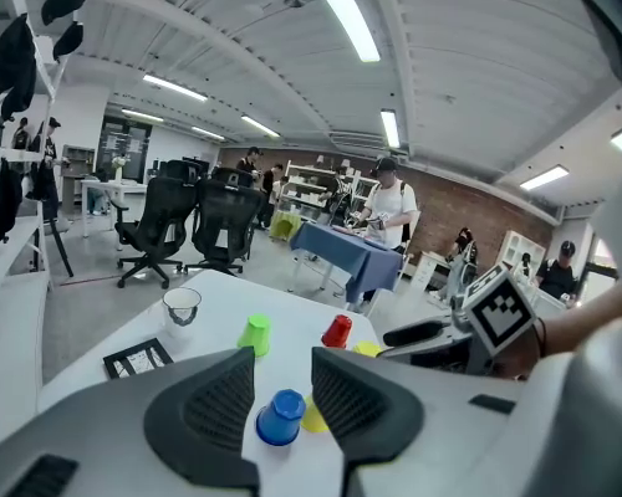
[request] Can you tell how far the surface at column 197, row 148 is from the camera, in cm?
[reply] It's roughly 507.1 centimetres from the lens.
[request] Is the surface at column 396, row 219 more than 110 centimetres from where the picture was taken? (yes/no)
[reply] yes
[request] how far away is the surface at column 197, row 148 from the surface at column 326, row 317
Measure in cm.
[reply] Just about 681.8 centimetres.
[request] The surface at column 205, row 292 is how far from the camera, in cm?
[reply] It's roughly 49.8 centimetres from the lens.
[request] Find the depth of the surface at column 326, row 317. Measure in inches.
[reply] I'd say 23.3 inches.
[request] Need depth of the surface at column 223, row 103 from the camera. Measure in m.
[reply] That's 3.566 metres.
